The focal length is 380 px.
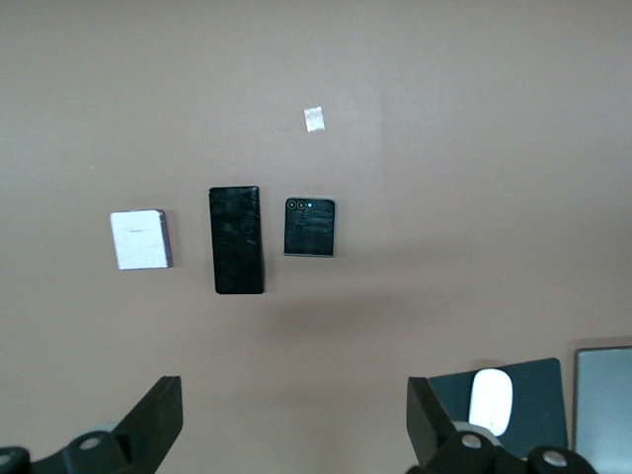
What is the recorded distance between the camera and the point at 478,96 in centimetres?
51.5

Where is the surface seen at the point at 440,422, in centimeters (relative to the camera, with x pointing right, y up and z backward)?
(3.7, -5.5, -11.5)

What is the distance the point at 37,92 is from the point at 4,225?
20.4cm

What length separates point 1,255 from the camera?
22.70 inches

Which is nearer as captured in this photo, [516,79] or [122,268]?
[516,79]

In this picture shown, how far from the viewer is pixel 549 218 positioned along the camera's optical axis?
1.772 ft

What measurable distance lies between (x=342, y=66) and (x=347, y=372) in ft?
1.460

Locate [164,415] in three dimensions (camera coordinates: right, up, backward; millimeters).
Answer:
(-55, -61, -134)

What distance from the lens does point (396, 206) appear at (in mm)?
545

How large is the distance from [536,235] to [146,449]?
0.565m

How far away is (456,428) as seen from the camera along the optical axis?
0.373ft

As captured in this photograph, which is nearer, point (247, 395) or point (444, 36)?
point (444, 36)

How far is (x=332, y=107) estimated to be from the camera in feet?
1.718

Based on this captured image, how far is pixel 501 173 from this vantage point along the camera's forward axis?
53.2 centimetres

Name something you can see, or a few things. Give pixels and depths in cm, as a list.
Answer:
- squarish black folded phone (309, 225): 55.0 cm
- white mouse (491, 398): 57.6 cm
- longer black slab (237, 240): 55.3 cm
- pale lilac phone (138, 240): 54.9 cm

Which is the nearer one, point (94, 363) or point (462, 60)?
point (462, 60)

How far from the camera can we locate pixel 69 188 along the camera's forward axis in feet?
1.826

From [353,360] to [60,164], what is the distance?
0.520 meters
